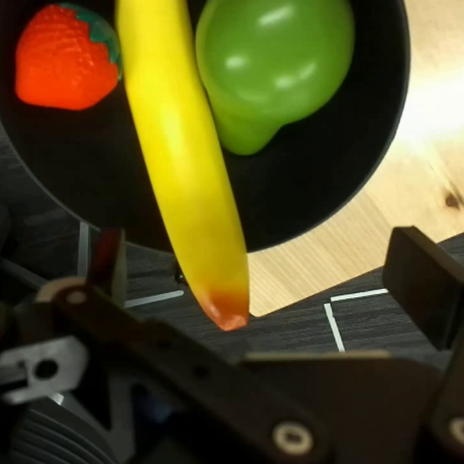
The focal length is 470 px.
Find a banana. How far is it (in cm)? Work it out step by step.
Pixel: (178, 142)
Opposite edges: (147, 171), (222, 153)
Size in the image = sqrt((222 - 147)**2 + (171 - 153)**2) = 77 px
Physical size ~ 3.7 cm
Depth = focal length * physical size / size in the image = 470 * 3.7 / 77 = 22.6 cm
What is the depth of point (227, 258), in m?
0.225
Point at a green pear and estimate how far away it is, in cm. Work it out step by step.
Pixel: (274, 58)
Opposite edges: (200, 77), (345, 77)
Size in the image = 345 - 200 = 145 px
Physical size ~ 5.9 cm
Depth = focal length * physical size / size in the image = 470 * 5.9 / 145 = 19.1 cm
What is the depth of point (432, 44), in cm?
22.6
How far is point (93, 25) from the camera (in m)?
0.195
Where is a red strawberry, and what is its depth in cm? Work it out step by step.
Pixel: (55, 64)
Opposite edges: (15, 56), (119, 58)
Size in the image = sqrt((119 - 15)**2 + (58 - 56)**2) = 104 px
Physical size ~ 4.3 cm
Depth = focal length * physical size / size in the image = 470 * 4.3 / 104 = 19.4 cm
